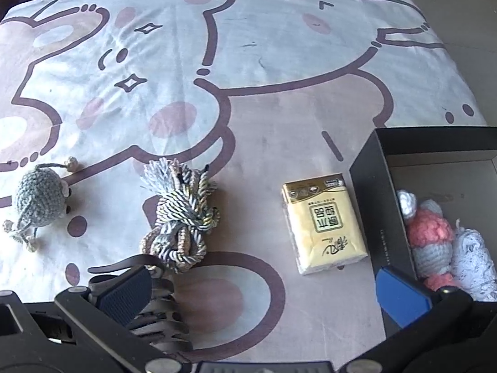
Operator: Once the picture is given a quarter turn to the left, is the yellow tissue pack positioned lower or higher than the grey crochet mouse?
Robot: higher
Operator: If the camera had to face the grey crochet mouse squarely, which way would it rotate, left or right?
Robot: left
